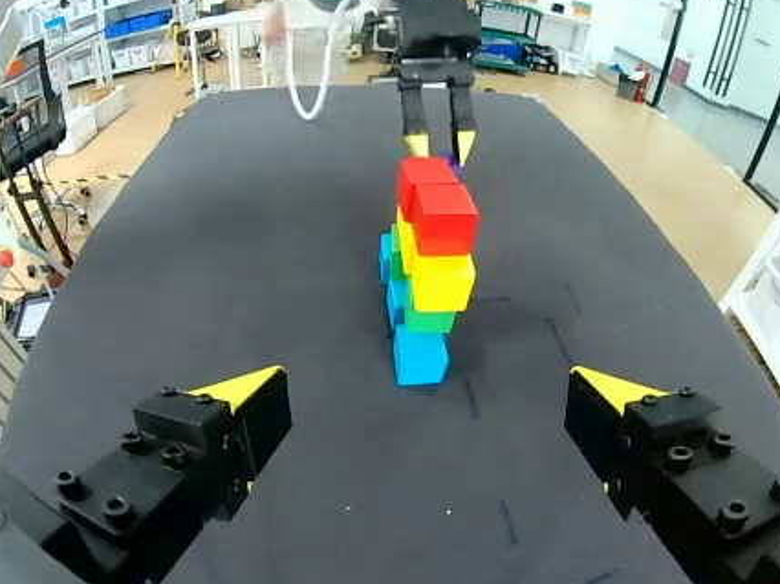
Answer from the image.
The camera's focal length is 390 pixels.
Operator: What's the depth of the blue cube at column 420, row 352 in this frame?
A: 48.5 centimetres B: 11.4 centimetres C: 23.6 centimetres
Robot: C
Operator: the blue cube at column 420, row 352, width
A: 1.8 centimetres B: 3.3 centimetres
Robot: B
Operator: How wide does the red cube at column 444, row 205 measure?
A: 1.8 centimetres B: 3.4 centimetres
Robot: B
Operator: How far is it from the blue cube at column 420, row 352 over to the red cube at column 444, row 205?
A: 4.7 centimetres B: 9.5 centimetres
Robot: B
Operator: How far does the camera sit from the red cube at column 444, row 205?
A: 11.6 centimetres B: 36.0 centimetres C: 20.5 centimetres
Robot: C
